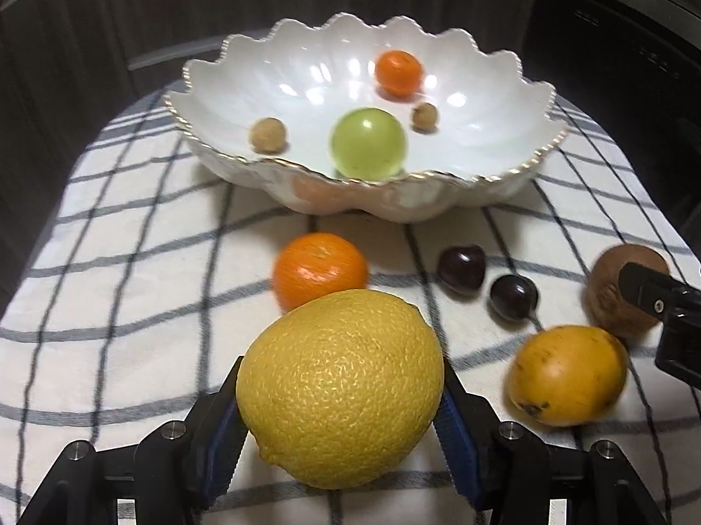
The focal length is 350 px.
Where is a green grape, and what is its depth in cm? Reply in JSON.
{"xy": [368, 138], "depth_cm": 19.1}
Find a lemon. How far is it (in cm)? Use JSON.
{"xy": [340, 386], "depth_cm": 7.4}
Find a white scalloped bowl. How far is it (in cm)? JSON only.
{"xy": [305, 76], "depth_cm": 30.2}
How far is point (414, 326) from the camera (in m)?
0.090
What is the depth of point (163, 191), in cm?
23.6
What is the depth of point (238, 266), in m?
0.196
